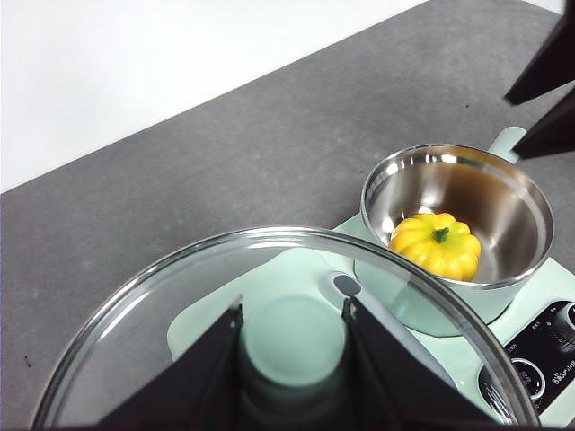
Depth estimate for the surface at (491,222), please.

405 mm

Judging from the image, how far is the surface at (77,220) from the surface at (95,415)?

463 mm

I want to know how far the surface at (536,154) is from the camera.

190 mm

From where this photo was taken, how far away is the surface at (95,415)?

141 mm

How far back from the lens is the surface at (278,205)?

546 mm

Is the surface at (77,220) at a shallower depth than the surface at (398,266)? Answer yes or no.

No

Can you tell how far the surface at (340,134) is from the camera?

630 mm

